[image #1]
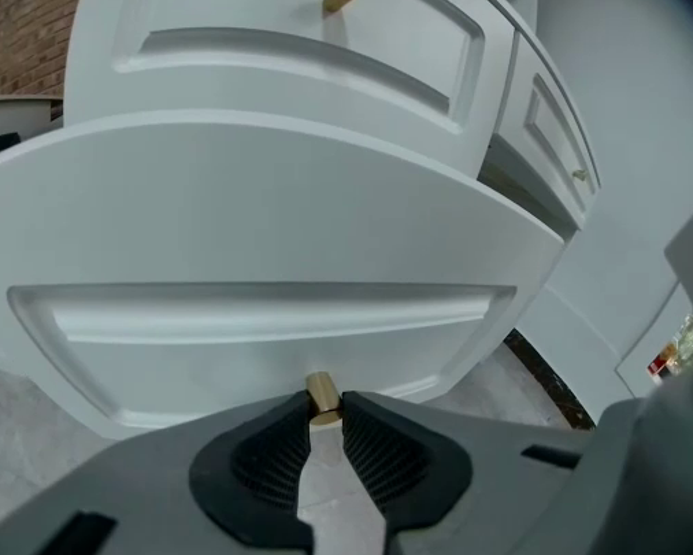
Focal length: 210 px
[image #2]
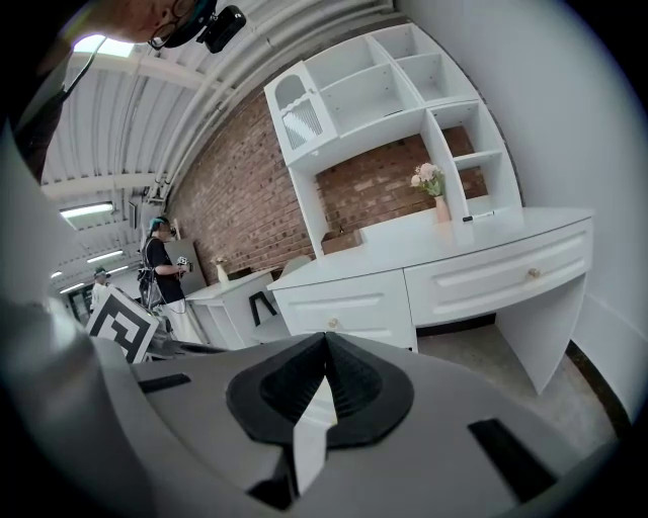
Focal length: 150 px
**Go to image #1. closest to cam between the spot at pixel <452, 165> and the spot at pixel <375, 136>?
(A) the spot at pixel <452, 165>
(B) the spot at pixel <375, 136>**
(B) the spot at pixel <375, 136>

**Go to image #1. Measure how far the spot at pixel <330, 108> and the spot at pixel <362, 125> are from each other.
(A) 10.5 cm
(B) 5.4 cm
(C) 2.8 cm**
(C) 2.8 cm

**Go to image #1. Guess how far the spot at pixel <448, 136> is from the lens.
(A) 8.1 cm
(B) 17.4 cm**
(B) 17.4 cm

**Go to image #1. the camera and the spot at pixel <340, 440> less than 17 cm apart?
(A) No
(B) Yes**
(A) No

